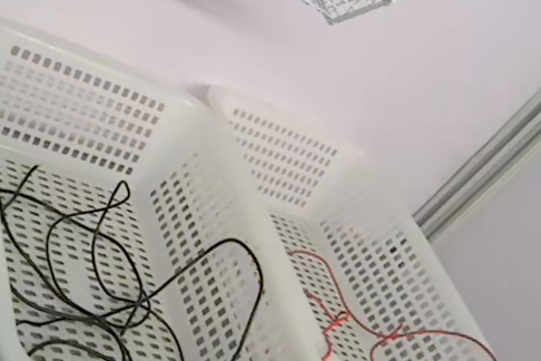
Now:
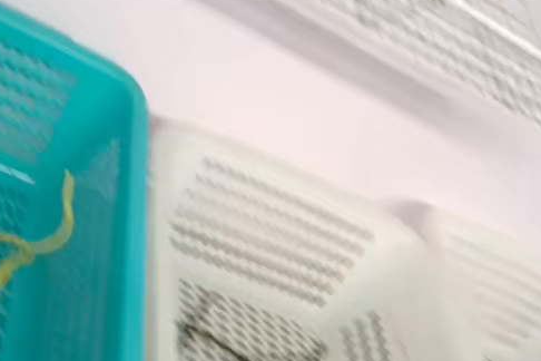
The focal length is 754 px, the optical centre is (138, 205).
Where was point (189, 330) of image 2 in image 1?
[15, 194]
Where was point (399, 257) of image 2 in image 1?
[187, 121]
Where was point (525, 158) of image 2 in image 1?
[282, 35]
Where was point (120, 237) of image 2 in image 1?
out of view
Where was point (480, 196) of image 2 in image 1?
[252, 73]
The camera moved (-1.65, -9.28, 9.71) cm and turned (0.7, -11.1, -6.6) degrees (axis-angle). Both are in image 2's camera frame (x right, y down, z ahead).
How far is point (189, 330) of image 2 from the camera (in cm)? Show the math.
Match in image 1: (15, 194)
Lens distortion: small, but non-square pixels can throw off triangulation
Depth: about 56.5 cm
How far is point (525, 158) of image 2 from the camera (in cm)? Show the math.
Match in image 1: (282, 35)
Lens distortion: small, but non-square pixels can throw off triangulation
Depth: about 65.0 cm
